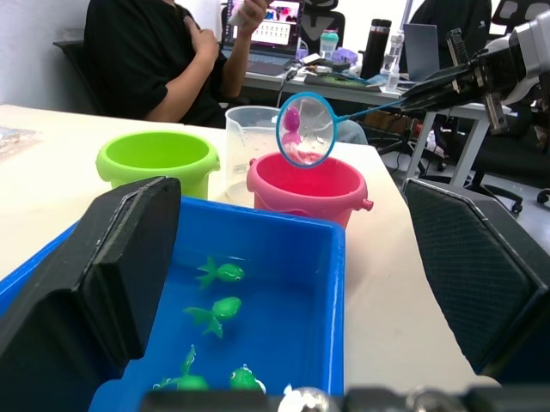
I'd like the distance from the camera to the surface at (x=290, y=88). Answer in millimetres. Around 1223mm.
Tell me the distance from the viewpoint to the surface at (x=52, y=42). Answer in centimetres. Around 81.1cm.
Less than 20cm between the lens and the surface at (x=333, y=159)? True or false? False.
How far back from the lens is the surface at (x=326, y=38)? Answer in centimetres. Around 157.9cm.
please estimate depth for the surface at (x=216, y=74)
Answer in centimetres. Around 124.9cm.
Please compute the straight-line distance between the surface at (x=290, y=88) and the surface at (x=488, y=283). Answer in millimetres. Around 1237mm.
